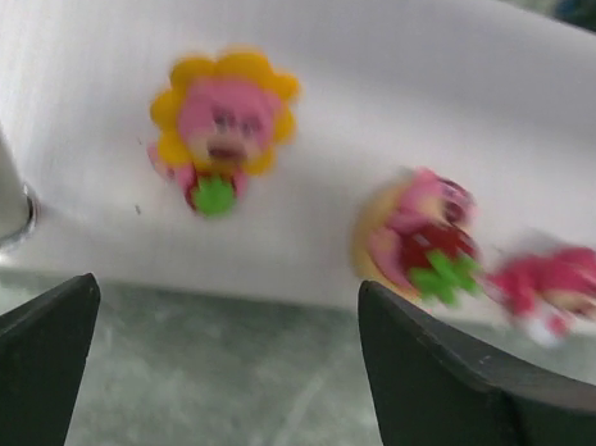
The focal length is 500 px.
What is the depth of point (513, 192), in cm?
28.5
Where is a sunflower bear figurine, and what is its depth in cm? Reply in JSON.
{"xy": [223, 114], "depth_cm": 17.7}
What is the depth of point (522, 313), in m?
0.252
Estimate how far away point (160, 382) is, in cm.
26.9
